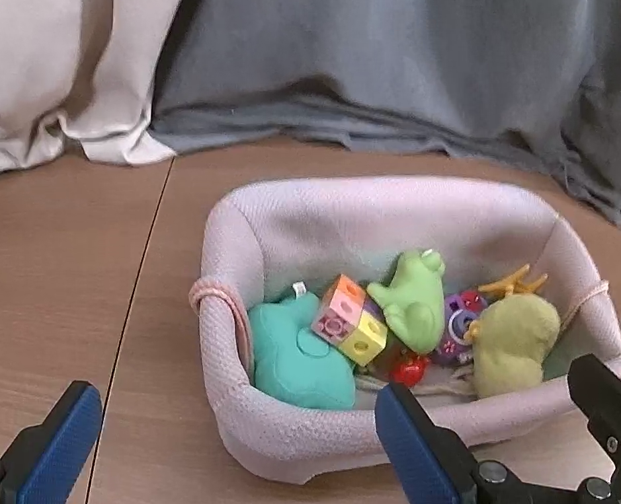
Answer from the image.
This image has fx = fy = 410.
depth of point (71,437)
Answer:
roughly 3.1 inches
how much further back is point (546,464) compared to point (426,434)
Answer:
roughly 5.9 inches
If you measured from the camera, would point (260,174) or point (387,335) be closer?
Answer:
point (387,335)
I'm checking: point (186,246) further than 9 inches from the camera?
Answer:
yes
Find the distance between point (547,46) and the camera.
Answer:
roughly 14.1 inches
Taking depth into account, what's the distance between point (260,174) and point (387,335)?
Answer:
roughly 9.9 inches
